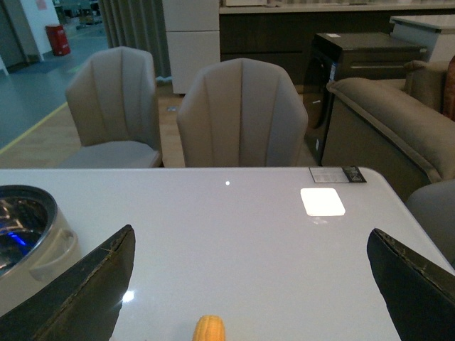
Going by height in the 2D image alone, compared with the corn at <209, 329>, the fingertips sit higher.
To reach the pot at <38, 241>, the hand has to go left.
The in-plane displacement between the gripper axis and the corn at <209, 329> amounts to 3.2 centimetres left and 28.4 centimetres down.
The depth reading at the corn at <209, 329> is 36.0 centimetres.
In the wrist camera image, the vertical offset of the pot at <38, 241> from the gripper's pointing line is 19.7 centimetres down.
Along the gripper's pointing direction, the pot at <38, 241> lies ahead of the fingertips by 20.3 centimetres.
